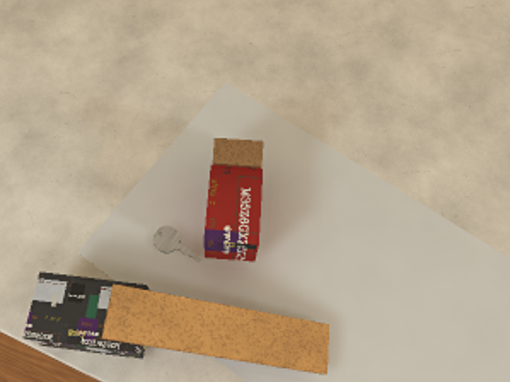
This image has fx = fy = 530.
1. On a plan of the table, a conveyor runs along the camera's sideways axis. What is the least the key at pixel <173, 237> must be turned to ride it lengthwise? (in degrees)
32°
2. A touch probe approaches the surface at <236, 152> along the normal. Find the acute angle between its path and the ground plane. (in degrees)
71°
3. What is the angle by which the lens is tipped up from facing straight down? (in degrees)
23°
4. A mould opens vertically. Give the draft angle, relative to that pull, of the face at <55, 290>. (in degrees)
90°
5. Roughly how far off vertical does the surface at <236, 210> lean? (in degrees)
90°
